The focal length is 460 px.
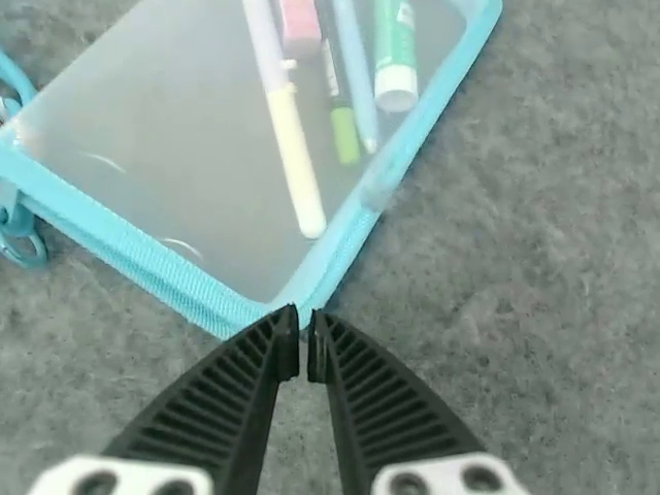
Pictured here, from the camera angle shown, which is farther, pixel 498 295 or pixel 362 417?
pixel 498 295

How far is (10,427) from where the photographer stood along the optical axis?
0.16m

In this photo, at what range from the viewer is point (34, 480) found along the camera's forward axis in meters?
0.16

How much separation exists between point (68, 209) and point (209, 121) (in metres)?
0.07

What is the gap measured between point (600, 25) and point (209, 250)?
9.44 inches

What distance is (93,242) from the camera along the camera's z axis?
0.16 m

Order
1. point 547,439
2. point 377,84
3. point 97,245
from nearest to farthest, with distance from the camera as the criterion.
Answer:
point 97,245
point 547,439
point 377,84

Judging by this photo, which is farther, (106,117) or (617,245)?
(617,245)

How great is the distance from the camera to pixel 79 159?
187mm

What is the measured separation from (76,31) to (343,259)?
15.7 centimetres

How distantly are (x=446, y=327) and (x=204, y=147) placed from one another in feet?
0.42

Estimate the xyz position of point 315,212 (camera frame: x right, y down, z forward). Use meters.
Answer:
(-0.011, -0.015, 0.198)

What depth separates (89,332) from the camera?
17.3cm

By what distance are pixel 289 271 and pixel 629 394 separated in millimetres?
154

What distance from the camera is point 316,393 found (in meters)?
0.18

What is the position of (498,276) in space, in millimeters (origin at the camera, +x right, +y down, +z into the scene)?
(69, 13, 203)

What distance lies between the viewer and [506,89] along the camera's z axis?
0.764ft

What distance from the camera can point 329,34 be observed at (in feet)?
0.73

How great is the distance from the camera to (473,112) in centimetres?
22.6

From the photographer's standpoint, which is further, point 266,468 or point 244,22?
point 244,22

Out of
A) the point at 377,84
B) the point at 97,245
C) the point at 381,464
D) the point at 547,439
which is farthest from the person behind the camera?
the point at 377,84

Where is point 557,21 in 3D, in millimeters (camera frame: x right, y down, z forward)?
(116, -122, 250)

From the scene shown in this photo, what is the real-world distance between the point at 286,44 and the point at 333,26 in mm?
26
